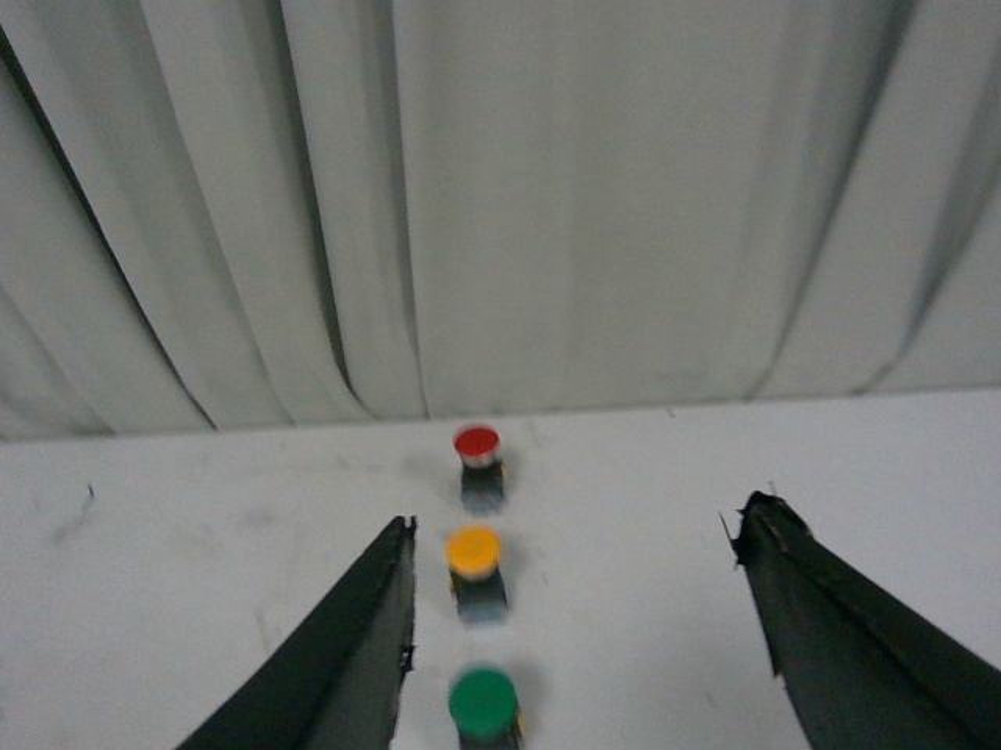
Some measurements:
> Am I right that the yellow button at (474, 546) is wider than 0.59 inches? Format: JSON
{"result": true}
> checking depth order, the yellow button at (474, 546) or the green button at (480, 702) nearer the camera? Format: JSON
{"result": "green button"}
